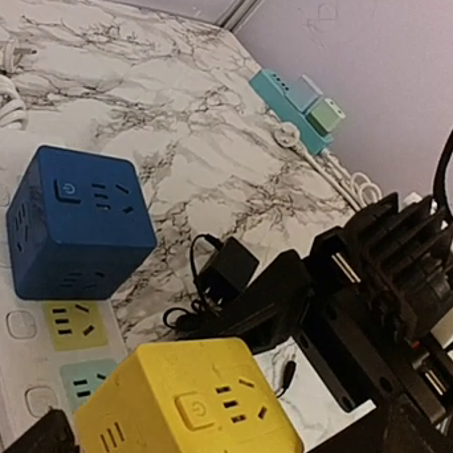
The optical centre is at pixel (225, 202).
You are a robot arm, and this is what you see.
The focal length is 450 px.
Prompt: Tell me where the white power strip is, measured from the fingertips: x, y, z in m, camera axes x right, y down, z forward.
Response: (-0.097, 0.032, 0.102)

